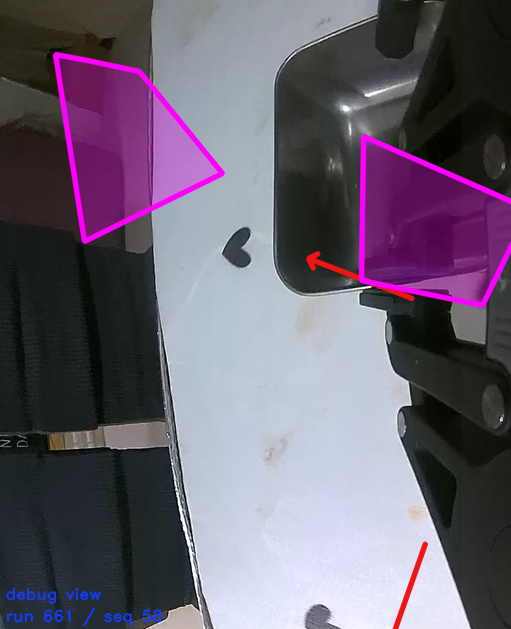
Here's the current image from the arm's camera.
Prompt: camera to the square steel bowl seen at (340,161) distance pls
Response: 20.6 cm

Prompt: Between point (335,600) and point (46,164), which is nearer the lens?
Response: point (335,600)

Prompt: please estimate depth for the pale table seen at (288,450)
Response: 23.5 cm

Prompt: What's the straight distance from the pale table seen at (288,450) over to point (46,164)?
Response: 171.1 cm

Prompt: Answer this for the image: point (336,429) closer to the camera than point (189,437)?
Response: yes

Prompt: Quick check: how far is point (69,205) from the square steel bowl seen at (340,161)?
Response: 158.0 cm

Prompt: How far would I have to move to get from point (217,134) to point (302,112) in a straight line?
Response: 12.3 cm

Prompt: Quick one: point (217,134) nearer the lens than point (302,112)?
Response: no

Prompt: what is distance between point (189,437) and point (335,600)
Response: 14.8 cm

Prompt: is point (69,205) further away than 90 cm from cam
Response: yes

